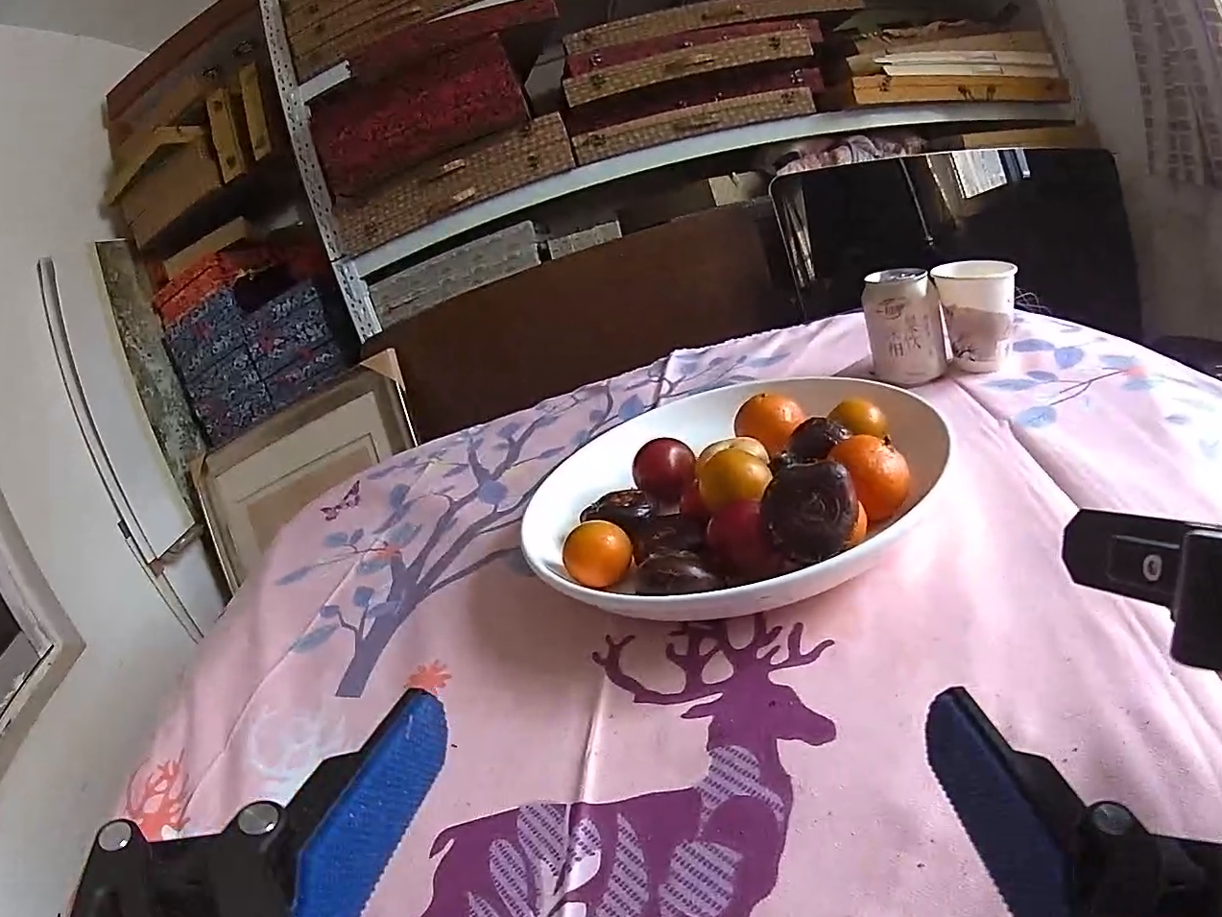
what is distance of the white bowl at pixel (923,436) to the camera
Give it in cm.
32.3 cm or so.

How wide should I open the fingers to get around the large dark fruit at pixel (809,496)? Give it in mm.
Probably around 41 mm.

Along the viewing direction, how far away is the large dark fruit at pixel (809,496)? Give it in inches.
The camera is 9.4 in from the large dark fruit at pixel (809,496).

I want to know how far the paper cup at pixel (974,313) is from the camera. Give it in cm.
About 40.3 cm from the camera.

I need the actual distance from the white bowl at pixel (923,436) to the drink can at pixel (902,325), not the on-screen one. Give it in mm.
Around 149 mm, point to point.

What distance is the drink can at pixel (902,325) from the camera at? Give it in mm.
The drink can at pixel (902,325) sits about 423 mm away.

